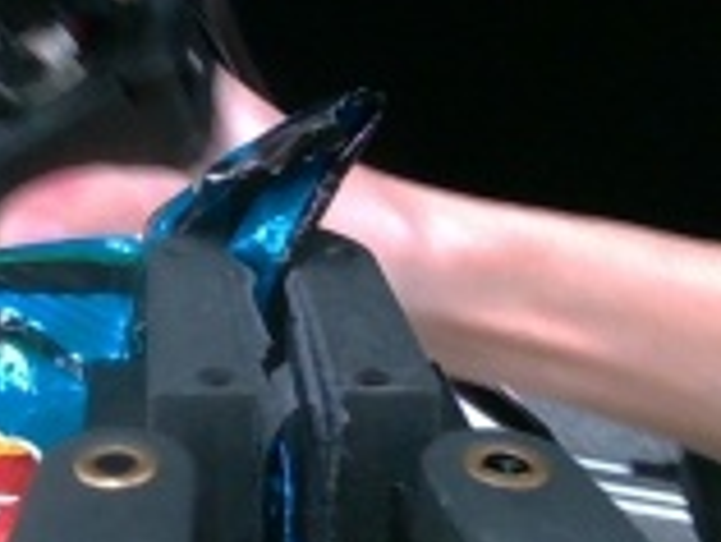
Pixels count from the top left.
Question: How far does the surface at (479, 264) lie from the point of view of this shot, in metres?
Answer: 0.270 m

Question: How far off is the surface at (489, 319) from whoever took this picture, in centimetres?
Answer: 27.6 cm

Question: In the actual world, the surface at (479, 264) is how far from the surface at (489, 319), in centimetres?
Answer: 1.6 cm

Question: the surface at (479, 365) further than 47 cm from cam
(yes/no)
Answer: no

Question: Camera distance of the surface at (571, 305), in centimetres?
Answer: 28.2 cm

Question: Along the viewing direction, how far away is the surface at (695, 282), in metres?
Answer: 0.293 m

